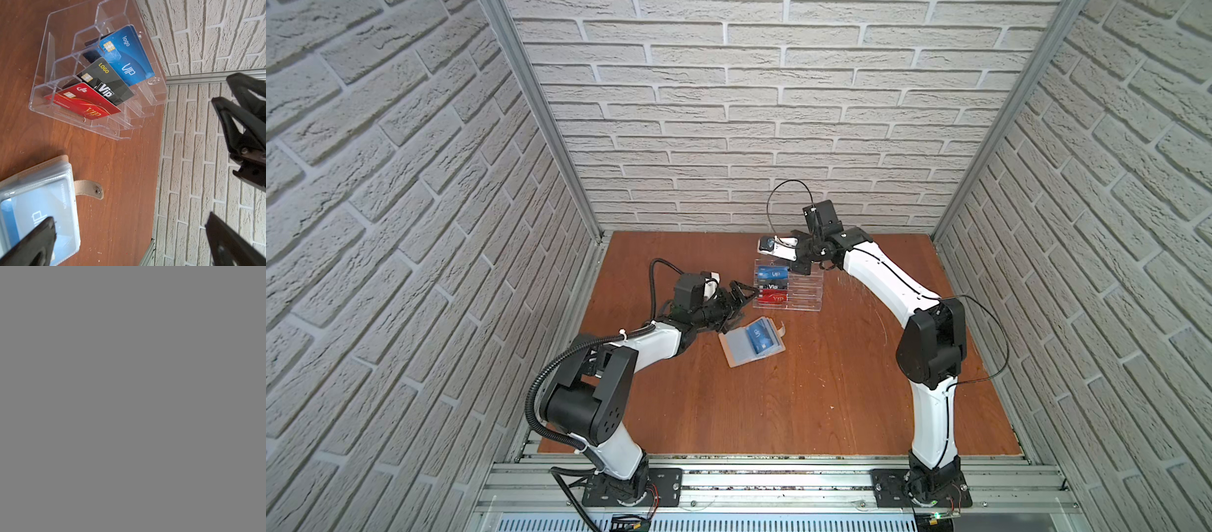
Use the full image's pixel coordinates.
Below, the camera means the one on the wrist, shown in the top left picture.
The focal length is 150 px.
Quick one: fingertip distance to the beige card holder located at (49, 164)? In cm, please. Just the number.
12.8
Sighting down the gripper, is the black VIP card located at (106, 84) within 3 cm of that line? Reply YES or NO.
NO.
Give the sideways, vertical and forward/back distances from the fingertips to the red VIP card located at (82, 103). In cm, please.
6.1 left / 3.3 up / 12.1 forward
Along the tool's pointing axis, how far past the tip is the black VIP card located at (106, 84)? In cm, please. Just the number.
12.1
